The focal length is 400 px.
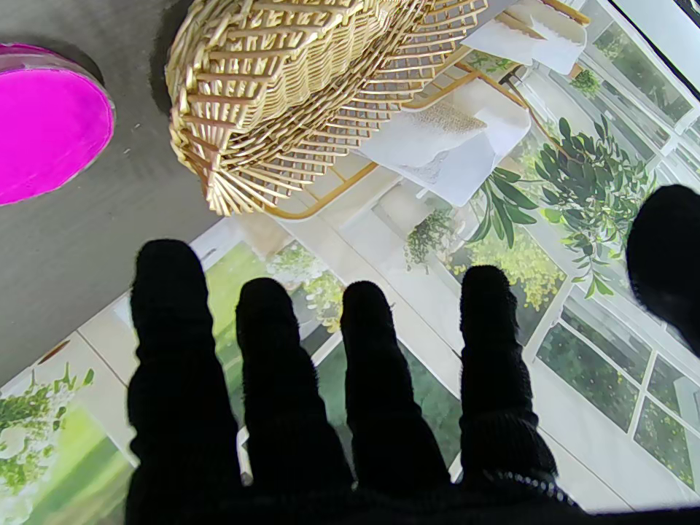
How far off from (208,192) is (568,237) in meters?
0.65

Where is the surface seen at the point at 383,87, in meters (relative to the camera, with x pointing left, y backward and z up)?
(-0.036, -0.419, 0.185)

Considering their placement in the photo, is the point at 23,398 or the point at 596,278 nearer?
the point at 23,398

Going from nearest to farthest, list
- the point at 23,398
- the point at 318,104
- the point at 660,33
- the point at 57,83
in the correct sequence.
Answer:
the point at 57,83 < the point at 318,104 < the point at 23,398 < the point at 660,33

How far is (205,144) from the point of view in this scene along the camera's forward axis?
0.24 m

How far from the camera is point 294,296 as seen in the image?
0.54 metres

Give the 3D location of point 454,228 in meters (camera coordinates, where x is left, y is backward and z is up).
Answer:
(-0.166, -0.617, 0.054)

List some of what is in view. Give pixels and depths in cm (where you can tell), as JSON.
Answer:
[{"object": "basket", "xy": [280, 87]}, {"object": "pink dish", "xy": [4, 131], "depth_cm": 19.2}]

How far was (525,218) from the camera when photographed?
67.5 centimetres

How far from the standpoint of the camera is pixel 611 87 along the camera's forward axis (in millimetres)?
918

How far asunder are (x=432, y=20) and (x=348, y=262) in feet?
1.01

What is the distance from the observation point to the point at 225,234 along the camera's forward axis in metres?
0.54

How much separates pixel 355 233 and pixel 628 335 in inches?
19.84

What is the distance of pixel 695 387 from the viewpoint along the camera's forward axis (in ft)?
2.15

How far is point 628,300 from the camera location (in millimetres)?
687

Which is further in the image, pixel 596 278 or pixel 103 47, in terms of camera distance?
pixel 596 278

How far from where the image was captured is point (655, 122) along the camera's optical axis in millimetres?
940

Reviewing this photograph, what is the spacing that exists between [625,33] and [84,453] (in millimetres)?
1554
